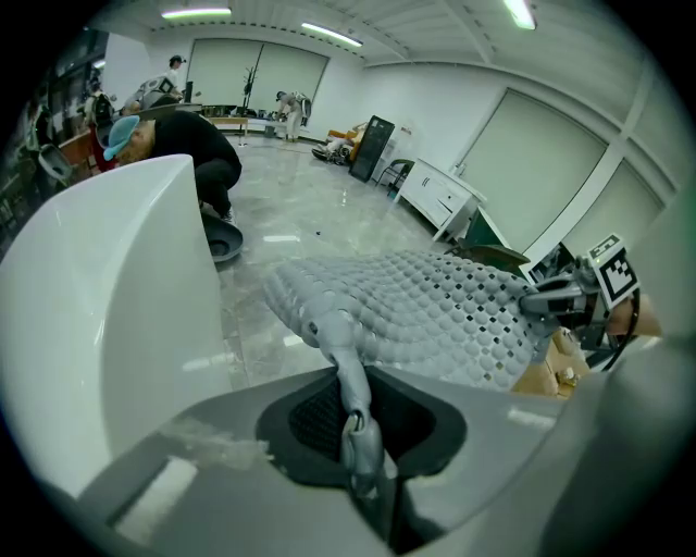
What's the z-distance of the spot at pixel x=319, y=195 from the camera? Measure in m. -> About 1.60 m
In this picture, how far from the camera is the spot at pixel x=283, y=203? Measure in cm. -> About 128 cm
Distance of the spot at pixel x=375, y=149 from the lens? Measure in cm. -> About 208 cm
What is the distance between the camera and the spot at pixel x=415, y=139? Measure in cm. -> About 212 cm
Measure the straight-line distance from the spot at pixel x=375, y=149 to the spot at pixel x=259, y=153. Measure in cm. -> About 184 cm
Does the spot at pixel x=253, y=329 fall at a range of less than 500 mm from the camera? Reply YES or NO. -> NO
